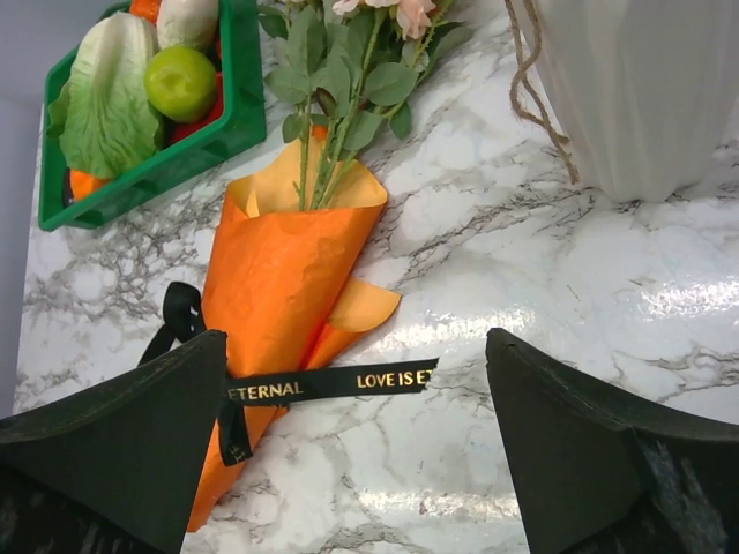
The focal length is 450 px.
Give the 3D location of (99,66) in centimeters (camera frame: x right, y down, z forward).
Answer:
(-28.4, -22.2, 46.6)

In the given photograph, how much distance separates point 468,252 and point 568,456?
266 millimetres

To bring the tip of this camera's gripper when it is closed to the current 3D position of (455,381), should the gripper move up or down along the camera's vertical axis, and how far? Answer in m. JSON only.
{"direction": "down", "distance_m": 0.056}

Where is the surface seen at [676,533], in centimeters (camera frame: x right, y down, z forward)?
(4.1, 3.4, 6.0)

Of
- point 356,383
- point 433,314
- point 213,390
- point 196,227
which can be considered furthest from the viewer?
point 196,227

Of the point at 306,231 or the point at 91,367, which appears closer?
the point at 306,231

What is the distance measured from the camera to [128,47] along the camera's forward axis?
47.3cm

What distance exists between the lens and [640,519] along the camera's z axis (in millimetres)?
65

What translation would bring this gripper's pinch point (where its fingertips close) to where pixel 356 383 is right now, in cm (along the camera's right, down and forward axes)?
(-0.8, 6.7, 22.8)

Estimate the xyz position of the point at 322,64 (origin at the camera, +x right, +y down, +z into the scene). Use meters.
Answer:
(-0.044, -0.190, 0.398)

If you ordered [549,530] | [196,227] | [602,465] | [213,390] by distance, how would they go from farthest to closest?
[196,227] → [213,390] → [549,530] → [602,465]

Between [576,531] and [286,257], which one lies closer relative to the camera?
[576,531]

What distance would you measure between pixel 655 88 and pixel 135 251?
1.902ft

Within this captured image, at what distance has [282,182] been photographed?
45.7 centimetres

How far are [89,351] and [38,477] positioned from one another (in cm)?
63.0

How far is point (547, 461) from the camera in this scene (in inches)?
3.80

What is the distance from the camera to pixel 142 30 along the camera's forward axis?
478 millimetres

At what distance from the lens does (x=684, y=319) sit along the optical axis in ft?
0.876

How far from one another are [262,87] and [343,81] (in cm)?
14.6

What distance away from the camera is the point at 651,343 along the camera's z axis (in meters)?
0.274

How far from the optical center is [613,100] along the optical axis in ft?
0.565

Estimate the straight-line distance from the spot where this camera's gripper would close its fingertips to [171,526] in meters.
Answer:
0.071

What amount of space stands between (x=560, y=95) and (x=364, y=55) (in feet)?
0.749

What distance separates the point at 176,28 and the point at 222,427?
386 millimetres

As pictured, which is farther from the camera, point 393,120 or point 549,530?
point 393,120

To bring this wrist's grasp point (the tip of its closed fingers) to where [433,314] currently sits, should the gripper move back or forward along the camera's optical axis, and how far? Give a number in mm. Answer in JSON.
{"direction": "forward", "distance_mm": 202}

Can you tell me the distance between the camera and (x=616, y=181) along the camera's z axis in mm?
256
